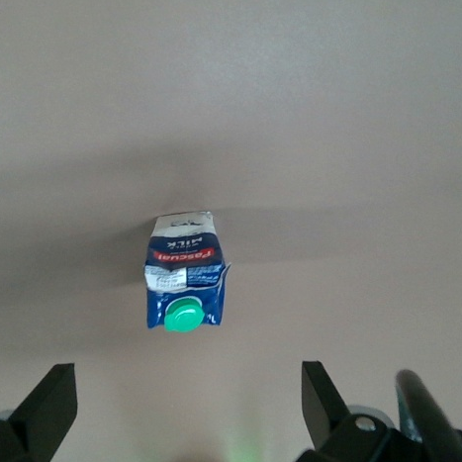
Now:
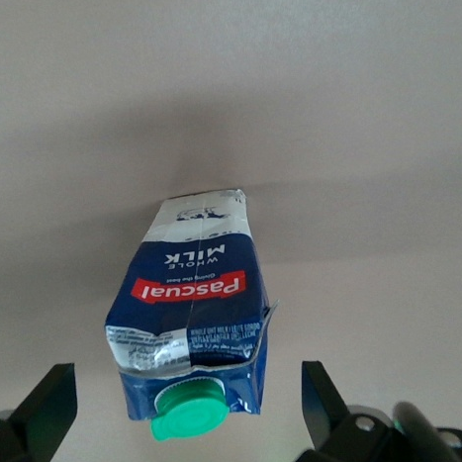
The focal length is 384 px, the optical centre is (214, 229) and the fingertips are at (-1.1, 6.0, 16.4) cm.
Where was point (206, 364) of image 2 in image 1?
[194, 286]
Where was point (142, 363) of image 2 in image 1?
[163, 284]
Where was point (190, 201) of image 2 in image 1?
[177, 217]
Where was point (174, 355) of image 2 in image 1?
[179, 281]
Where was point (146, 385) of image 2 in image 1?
[164, 296]
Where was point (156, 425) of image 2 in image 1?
[168, 319]
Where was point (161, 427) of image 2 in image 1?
[170, 321]
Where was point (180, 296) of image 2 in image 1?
[179, 259]
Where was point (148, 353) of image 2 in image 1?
[166, 278]
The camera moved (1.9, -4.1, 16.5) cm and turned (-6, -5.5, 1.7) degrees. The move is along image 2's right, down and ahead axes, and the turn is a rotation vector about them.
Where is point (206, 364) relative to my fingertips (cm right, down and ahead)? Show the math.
In image 1: (194, 286)
Lens distortion: small
Without the rotation = (194, 286) rotated by (6, 5.5, -1.7) degrees = (232, 245)
Shift in y = 245 - 364 = -119 px
Pixels from centre = 245 - 229 = 16 px
Depth = (focal length * move down - pixels from centre * move ahead) / shift = (384 * (-4.1) - 16 * 16.5) / (-119) = (-1574.4 - 264) / (-119) = -1838.4 / (-119) = 15.4 cm
Right of the camera = (x - centre x) * depth / focal length = (206 - 214) * 15.4 / 384 = -0.3 cm
Down from the camera = (y - centre y) * depth / focal length = (364 - 229) * 15.4 / 384 = 5.4 cm
From the fingertips = (right, down, depth) - fingertips = (-0.3, 5.4, 15.4) - (-1.1, 6.0, 16.4) = (0.8, -0.6, -1.0) cm
Between the fingers? yes
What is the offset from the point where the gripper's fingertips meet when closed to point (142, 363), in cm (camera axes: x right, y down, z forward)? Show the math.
In image 1: (163, 284)
Lens distortion: small
Without the rotation = (163, 284) rotated by (6, 5.5, -1.7) degrees = (202, 244)
Shift in y = 244 - 363 = -119 px
Pixels from centre = 244 - 229 = 15 px
Depth = (focal length * move down - pixels from centre * move ahead) / shift = (384 * (-4.1) - 15 * 16.5) / (-119) = (-1574.4 - 247.5) / (-119) = -1821.9 / (-119) = 15.3 cm
Right of the camera = (x - centre x) * depth / focal length = (142 - 214) * 15.3 / 384 = -2.9 cm
Down from the camera = (y - centre y) * depth / focal length = (363 - 229) * 15.3 / 384 = 5.3 cm
From the fingertips = (right, down, depth) - fingertips = (-2.9, 5.3, 15.3) - (-1.1, 6.0, 16.4) = (-1.8, -0.7, -1.1) cm
Between the fingers? yes
